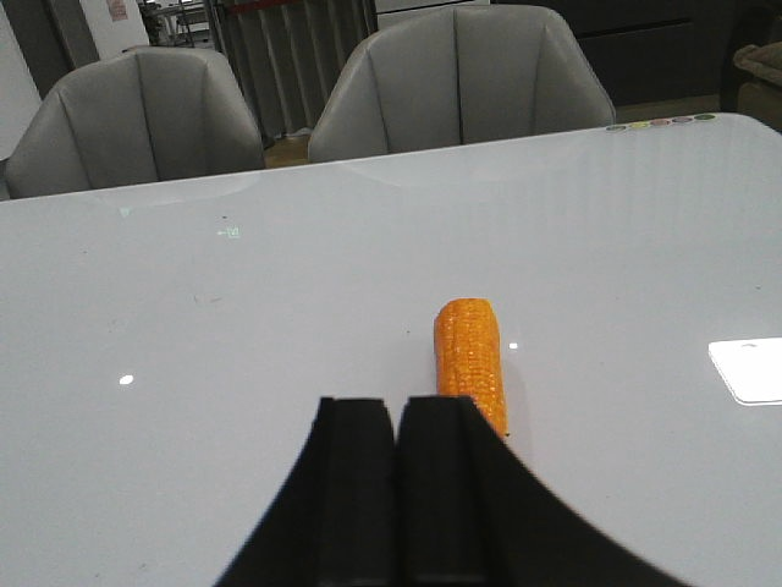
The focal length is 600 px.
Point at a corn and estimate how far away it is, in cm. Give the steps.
Pixel: (466, 324)
Edge pixels: (438, 370), (500, 365)
Apparent size = sqrt((500 - 438)^2 + (370 - 365)^2) = 62 px
Physical size ≈ 3.7 cm
Distance = focal length * physical size / apparent size = 600 * 3.7 / 62 = 35.8 cm
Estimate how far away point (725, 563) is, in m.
0.266
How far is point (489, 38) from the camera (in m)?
0.983
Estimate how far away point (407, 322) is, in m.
0.475
